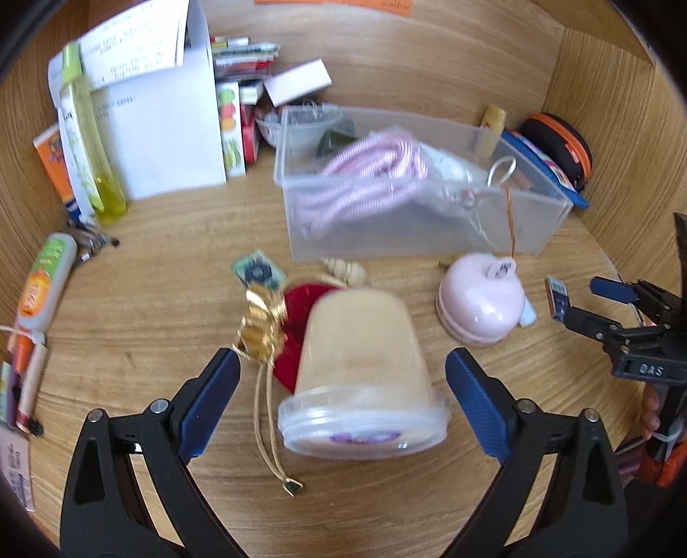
how much deeper in the frame is the surface at (166, 99) than the surface at (254, 489)
A rough figure will do.
roughly 7 cm
Compute the depth of the surface at (386, 335) in camera coordinates. A rough figure will do.
roughly 10 cm
Distance of the surface at (175, 232) relative to the surface at (195, 150)? A rough figure will do.
roughly 9 cm
In this image, which is closer: the surface at (175, 232) or the surface at (275, 277)?
the surface at (275, 277)
Checking: how far is the surface at (195, 150) from my camera right now? A rough figure will do.
roughly 22 cm
How far off is the surface at (275, 277) from the surface at (386, 335)? A rough figure will do.
roughly 10 cm
Could you estimate how far the surface at (536, 236) is from the camera? A rough figure will do.
roughly 21 cm
